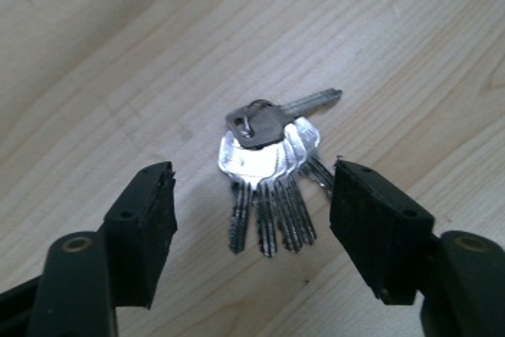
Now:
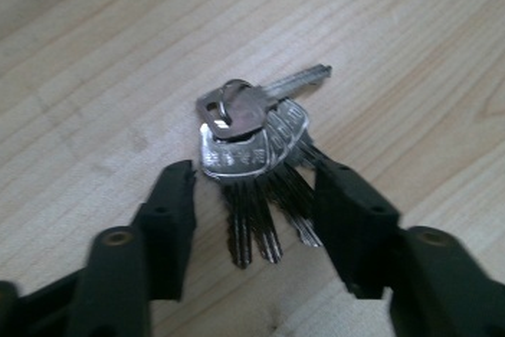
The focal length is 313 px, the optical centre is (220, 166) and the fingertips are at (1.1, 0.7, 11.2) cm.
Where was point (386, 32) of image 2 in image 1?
[389, 25]
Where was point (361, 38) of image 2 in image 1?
[367, 32]
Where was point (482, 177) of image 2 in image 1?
[491, 144]
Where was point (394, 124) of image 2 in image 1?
[403, 103]
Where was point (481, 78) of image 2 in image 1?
[483, 55]
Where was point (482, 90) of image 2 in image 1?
[485, 66]
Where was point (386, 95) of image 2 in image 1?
[393, 79]
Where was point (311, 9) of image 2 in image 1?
[321, 13]
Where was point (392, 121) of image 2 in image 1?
[400, 100]
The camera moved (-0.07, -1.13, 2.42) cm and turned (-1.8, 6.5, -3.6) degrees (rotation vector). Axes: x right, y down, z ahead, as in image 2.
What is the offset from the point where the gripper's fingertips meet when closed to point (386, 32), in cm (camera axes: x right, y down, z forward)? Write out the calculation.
Match in image 1: (389, 25)
Lens distortion: small
Without the rotation = (389, 25) rotated by (1.8, -6.5, 3.6) degrees = (356, 30)
Disparity in x = 356 − 386 = -30 px
Pixels from centre = 356 − 220 = 136 px
Depth = (focal length × move right − pixels from centre × move ahead) ÷ disparity = (313 × (-0.07) − 136 × 2.42) ÷ (-30) = (-21.91 − 329.12) ÷ (-30) = -351.03 ÷ (-30) = 11.7 cm
Right of the camera = (x − centre x) × depth ÷ focal length = (386 − 220) × 11.7 ÷ 313 = 6.2 cm
Down from the camera = (y − centre y) × depth ÷ focal length = (32 − 166) × 11.7 ÷ 313 = -5.0 cm
Offset = (right, down, depth) − fingertips = (6.2, -5.0, 11.7) − (1.1, 0.7, 11.2) = (5.1, -5.7, 0.5) cm
Would the fingertips close on that exact spot? no
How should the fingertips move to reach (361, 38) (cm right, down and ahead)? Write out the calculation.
Match in image 1: (367, 32)
Lens distortion: small
Without the rotation = (367, 32) rotated by (1.8, -6.5, 3.6) degrees = (335, 35)
Disparity in x = 335 − 361 = -26 px
Pixels from centre = 335 − 220 = 115 px
Depth = (focal length × move right − pixels from centre × move ahead) ÷ disparity = (313 × (-0.07) − 115 × 2.42) ÷ (-26) = (-21.91 − 278.3) ÷ (-26) = -300.21 ÷ (-26) = 11.5 cm
Right of the camera ≈ 5.3 cm
Down from the camera ≈ -4.8 cm
Offset = (right, down, depth) − fingertips = (5.3, -4.8, 11.5) − (1.1, 0.7, 11.2) = (4.2, -5.5, 0.3) cm
Would the fingertips close on that exact spot? no
